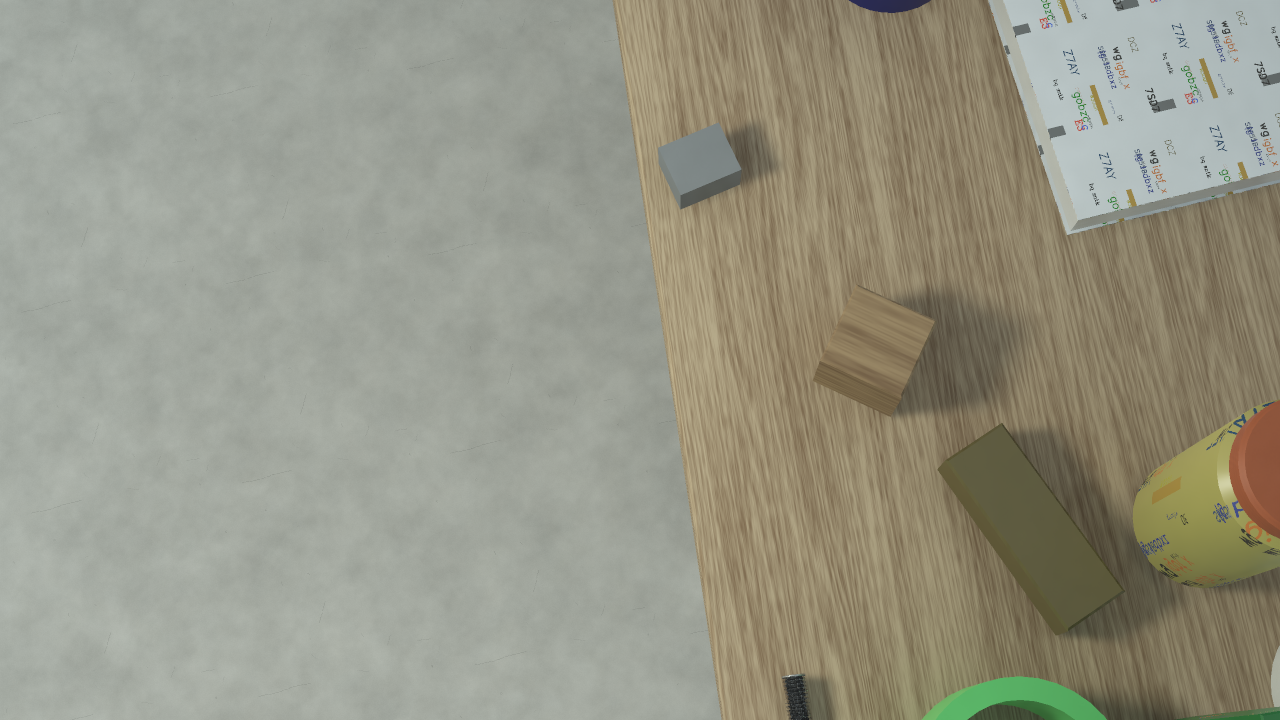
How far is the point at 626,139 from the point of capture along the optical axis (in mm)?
1796

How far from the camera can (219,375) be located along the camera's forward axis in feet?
5.69

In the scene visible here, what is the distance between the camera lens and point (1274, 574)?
0.78m

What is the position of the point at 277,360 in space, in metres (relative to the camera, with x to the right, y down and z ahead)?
(-0.395, 0.001, 1.738)

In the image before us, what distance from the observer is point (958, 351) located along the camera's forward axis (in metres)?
0.81

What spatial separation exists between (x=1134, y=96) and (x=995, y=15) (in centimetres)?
8.9

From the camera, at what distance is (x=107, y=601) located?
167.5 cm

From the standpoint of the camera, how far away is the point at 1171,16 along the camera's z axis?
83.0 cm

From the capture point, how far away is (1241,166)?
809 mm

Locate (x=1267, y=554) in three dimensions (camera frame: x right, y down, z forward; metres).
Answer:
(0.263, 0.081, 0.667)

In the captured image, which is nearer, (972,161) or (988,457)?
(988,457)

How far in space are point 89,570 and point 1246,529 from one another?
1.33 m

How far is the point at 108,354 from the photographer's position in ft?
5.72

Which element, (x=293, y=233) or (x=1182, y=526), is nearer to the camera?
(x=1182, y=526)

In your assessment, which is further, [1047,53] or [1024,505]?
[1047,53]

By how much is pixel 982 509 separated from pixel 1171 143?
216mm

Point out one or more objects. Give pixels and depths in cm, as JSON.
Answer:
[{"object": "block", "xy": [699, 165], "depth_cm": 81.6}]

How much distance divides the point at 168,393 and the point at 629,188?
0.55 meters
